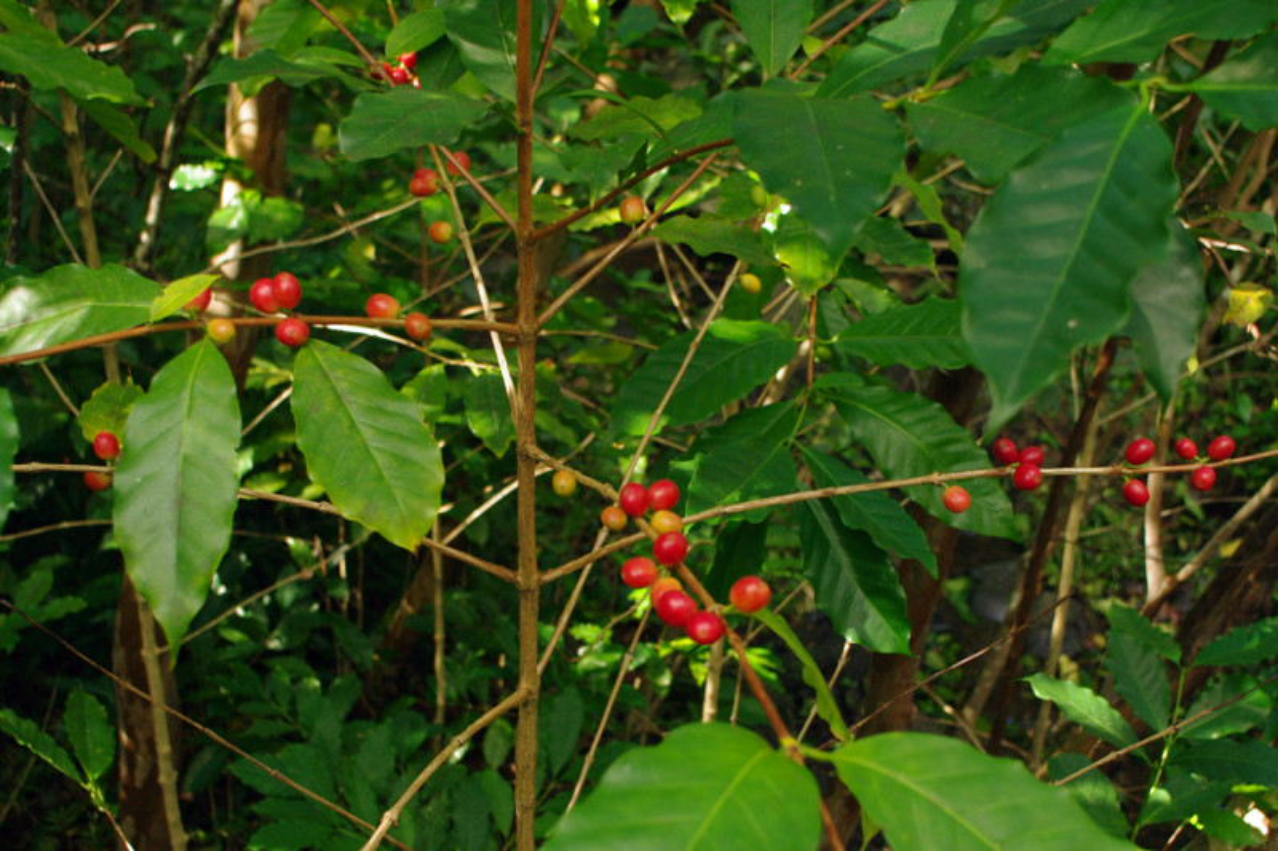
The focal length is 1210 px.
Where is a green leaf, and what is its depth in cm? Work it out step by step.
Pixel: (1064, 251)
Edge pixels: (991, 427), (1144, 110)
Span in the image = sqrt((1144 - 991)^2 + (427 - 110)^2) = 352 px
Real span ≈ 12.1 cm
Depth = focal length * real span / span in the image = 1210 * 12.1 / 352 = 41.6 cm
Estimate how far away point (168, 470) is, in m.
0.531
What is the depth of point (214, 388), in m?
0.552
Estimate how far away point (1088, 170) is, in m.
0.428
